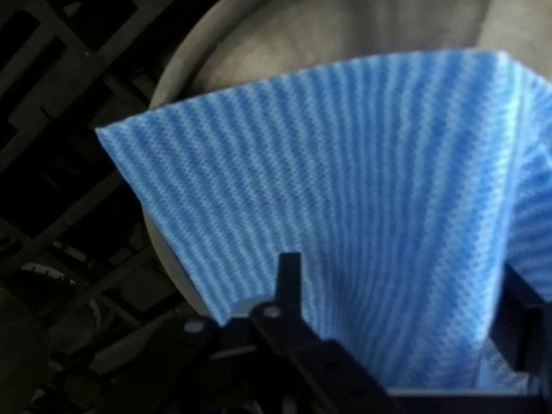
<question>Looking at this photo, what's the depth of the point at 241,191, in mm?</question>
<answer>About 177 mm</answer>
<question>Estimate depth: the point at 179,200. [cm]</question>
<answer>About 18.0 cm</answer>
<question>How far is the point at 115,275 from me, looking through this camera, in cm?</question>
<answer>About 35.7 cm</answer>
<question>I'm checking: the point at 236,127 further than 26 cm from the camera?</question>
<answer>No</answer>
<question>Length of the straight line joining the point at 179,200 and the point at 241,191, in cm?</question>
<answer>About 2.3 cm</answer>
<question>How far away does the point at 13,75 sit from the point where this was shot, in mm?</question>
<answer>About 293 mm</answer>
